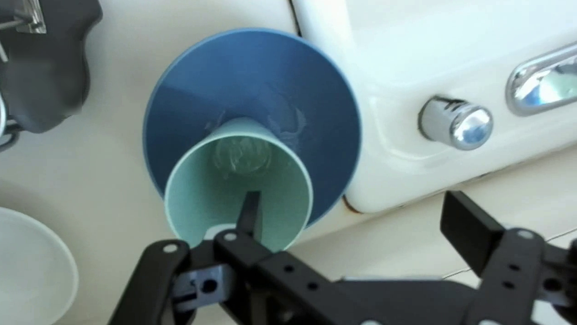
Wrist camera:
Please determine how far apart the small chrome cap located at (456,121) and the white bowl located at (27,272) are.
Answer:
42.5 cm.
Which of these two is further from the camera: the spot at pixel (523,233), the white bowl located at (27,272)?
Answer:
The white bowl located at (27,272).
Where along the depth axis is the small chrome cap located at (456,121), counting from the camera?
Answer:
28.7 cm.
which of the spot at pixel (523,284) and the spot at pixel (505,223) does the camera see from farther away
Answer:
The spot at pixel (505,223).
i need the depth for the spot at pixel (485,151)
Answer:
36.4 cm.
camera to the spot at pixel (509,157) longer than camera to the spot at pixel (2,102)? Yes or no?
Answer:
Yes.
